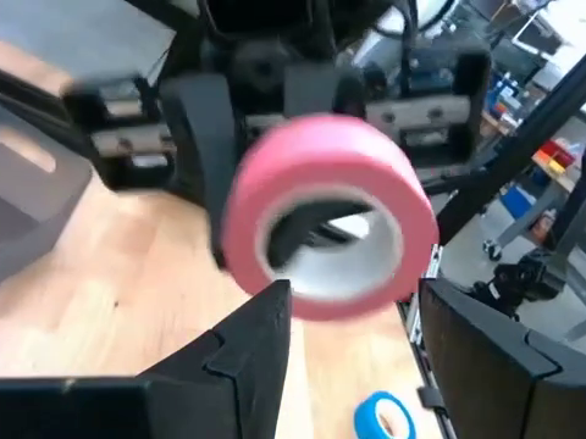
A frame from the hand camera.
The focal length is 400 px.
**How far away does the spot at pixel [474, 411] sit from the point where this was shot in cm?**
7.4 cm

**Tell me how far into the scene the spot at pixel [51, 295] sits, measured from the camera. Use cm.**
33.1 cm

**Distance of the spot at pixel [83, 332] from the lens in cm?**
32.3 cm

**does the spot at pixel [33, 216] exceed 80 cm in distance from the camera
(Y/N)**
N

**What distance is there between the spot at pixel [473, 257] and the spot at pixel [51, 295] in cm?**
366.2 cm

